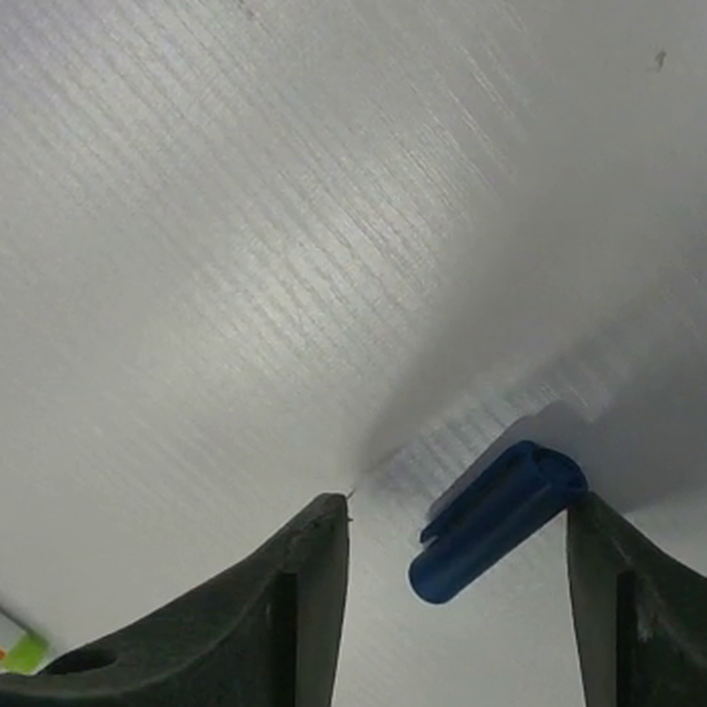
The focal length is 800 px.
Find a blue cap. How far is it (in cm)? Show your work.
Pixel: (495, 518)
Edges: (464, 488), (512, 548)
Span in the image = sqrt((512 - 464)**2 + (548 - 488)**2) = 77 px
Real span ~ 1.4 cm
Depth = focal length * real span / span in the image = 800 * 1.4 / 77 = 14.5 cm
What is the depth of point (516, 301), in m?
0.129
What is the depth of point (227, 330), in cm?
14.2
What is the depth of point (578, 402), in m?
0.136
